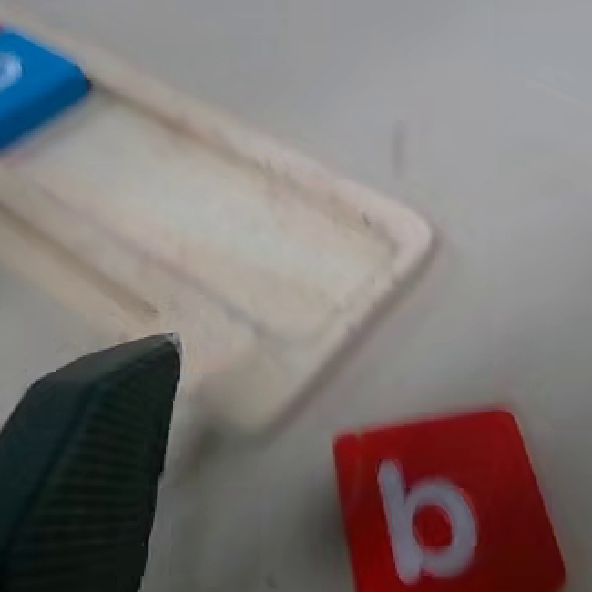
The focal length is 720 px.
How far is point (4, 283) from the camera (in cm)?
14.4
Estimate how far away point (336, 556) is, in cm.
10.8
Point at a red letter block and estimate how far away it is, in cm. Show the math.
Location: (447, 525)
Opposite edges: (348, 538), (544, 504)
Span in the image = √((544 - 348)² + (538 - 504)²) = 199 px
Physical span ≈ 2.9 cm
Depth = focal length · physical span / span in the image = 720 · 2.9 / 199 = 10.5 cm
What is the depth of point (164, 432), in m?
0.092
